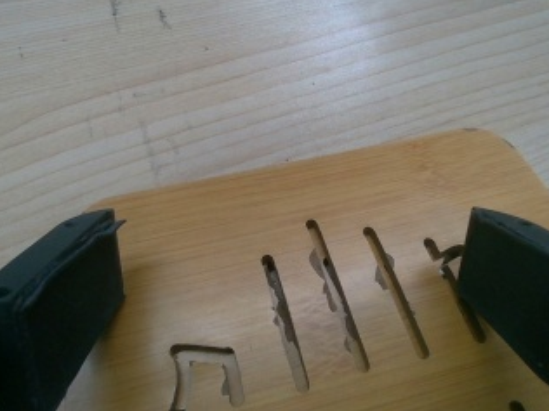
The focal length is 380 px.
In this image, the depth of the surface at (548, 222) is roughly 11.4 cm.
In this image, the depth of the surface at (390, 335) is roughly 9.5 cm.
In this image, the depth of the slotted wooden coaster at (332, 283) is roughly 10.2 cm.
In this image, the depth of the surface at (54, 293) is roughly 6.2 cm.
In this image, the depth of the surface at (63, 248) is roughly 6.7 cm.
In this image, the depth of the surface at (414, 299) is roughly 10.1 cm.
